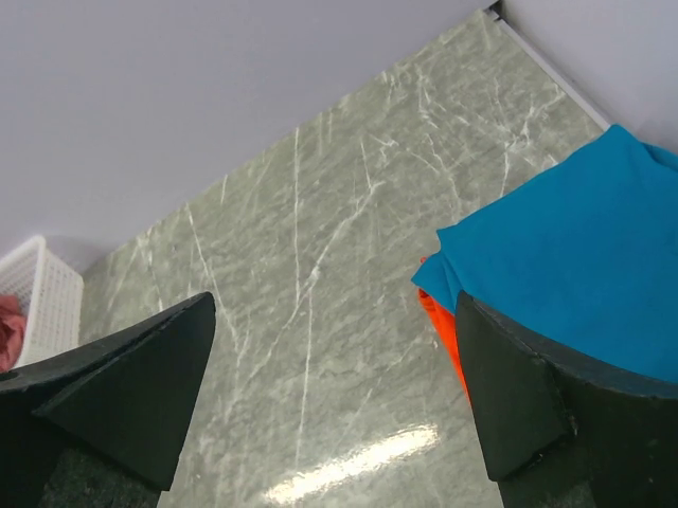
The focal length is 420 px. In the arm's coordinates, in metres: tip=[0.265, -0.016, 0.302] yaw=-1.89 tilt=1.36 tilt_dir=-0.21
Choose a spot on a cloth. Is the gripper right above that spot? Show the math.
Cloth: at (573, 254)
Spot straight below the gripper: (494, 399)
Offset right in the picture ≈ 0.090 m
Offset up in the picture ≈ 0.099 m
Picture right, in the arm's axes = (cos(yaw), sin(yaw)) = (cos(-1.89), sin(-1.89)) = (-0.314, -0.949)
Picture up, in the arm's axes = (-sin(yaw), cos(yaw)) = (0.949, -0.314)
Move = offset right · picture right + offset up · picture up = 0.090 · (-0.314, -0.949) + 0.099 · (0.949, -0.314) = (0.066, -0.116) m
Goal = tip + move = (0.265, -0.016) + (0.066, -0.116) = (0.331, -0.132) m
Distance to move = √(0.066² + (-0.116)²) = 0.133 m
Lined up (within 0.02 m)? 0.133 ≥ 0.02, so no
